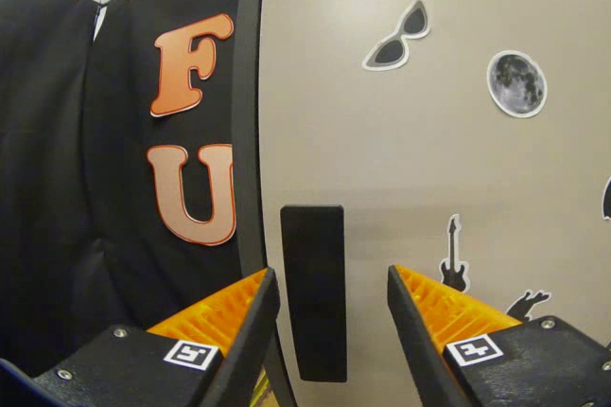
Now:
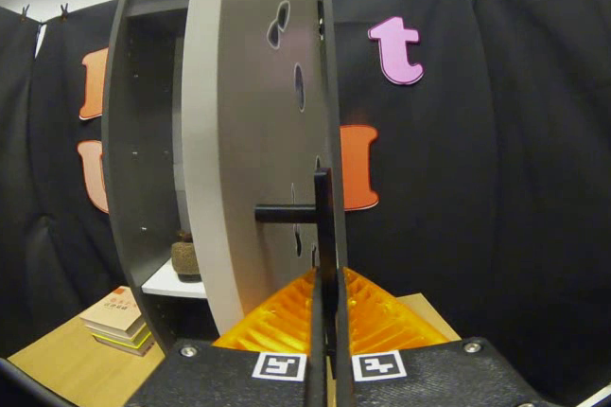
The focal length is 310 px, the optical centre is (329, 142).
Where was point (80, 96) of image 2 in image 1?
[152, 87]
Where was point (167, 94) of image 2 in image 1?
hidden
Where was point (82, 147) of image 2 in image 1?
[154, 153]
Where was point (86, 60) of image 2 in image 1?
[160, 41]
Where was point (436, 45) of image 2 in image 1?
hidden
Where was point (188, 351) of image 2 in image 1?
on the gripper
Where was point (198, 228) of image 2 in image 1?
moved
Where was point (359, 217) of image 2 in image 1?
hidden
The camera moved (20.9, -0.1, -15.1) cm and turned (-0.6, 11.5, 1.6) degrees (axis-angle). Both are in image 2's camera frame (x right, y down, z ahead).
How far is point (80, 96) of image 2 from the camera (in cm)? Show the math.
In image 1: (152, 87)
Lens distortion: too large to triangulate
Depth ≈ 80.6 cm
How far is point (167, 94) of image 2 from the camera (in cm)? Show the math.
In image 1: hidden, so can't triangulate
Depth ≈ 63.7 cm
